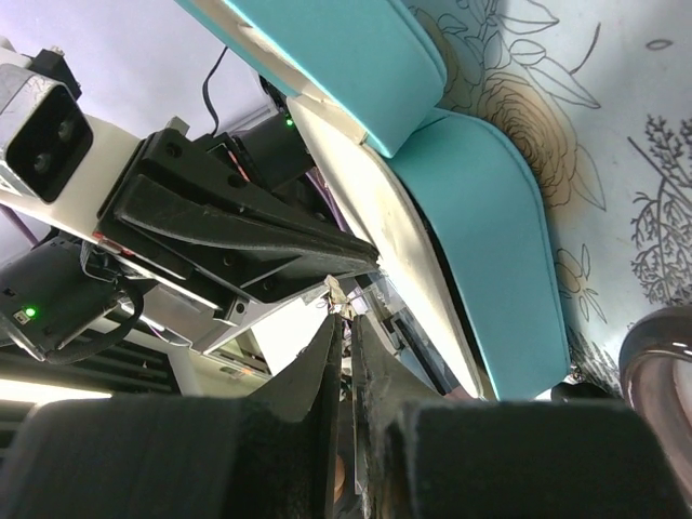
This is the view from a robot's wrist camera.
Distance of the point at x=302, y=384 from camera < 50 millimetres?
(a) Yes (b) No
b
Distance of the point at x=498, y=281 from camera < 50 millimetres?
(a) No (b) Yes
a
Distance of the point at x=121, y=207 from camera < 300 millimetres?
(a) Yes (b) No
a
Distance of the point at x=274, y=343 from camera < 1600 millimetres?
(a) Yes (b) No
b
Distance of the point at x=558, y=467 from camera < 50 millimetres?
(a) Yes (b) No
a
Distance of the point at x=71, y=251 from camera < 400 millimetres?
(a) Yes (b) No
a
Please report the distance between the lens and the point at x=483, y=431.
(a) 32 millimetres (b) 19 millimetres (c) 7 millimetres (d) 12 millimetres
a
